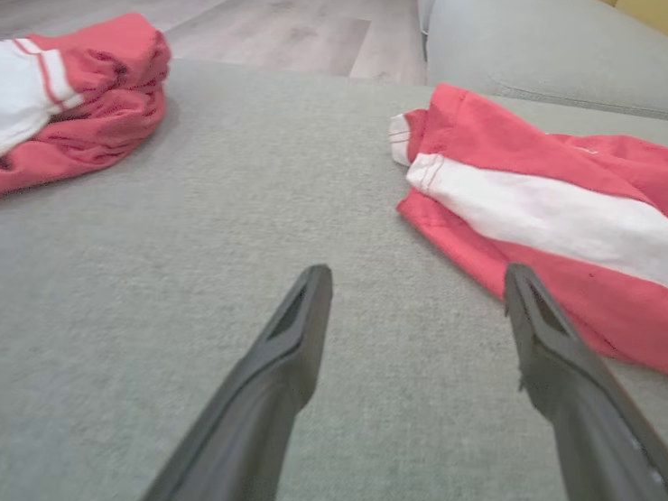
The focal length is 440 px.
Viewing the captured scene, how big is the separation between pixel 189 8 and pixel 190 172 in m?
2.158

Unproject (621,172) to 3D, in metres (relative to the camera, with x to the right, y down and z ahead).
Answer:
(0.140, -0.038, 0.194)

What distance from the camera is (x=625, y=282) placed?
6.51 inches

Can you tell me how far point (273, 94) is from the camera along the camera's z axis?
0.380 m

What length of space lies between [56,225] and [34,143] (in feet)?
0.193

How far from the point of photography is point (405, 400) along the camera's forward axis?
16.9 cm

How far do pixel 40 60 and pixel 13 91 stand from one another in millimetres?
33

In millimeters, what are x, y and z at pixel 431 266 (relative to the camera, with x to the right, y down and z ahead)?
(48, 8, 216)

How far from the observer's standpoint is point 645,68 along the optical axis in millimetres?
617

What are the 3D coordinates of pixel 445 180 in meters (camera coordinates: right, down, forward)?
(0.060, -0.038, 0.232)

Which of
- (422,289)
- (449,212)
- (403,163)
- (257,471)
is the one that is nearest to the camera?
(257,471)

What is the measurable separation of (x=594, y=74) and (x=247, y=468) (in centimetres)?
72.5

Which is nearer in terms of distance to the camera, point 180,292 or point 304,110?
point 180,292

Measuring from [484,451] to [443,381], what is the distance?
1.18 inches

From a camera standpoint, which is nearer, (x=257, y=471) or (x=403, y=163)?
(x=257, y=471)

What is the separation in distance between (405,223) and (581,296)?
9.9 cm

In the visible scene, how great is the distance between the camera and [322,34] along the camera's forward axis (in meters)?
1.915

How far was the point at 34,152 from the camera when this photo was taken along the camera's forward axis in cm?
26.2

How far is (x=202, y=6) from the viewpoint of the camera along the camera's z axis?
2.104 metres

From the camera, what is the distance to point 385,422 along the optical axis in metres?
0.164

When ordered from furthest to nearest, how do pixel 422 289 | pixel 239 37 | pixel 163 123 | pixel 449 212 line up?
pixel 239 37
pixel 163 123
pixel 449 212
pixel 422 289

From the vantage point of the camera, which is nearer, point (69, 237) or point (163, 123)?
point (69, 237)

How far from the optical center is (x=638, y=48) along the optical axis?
0.688m
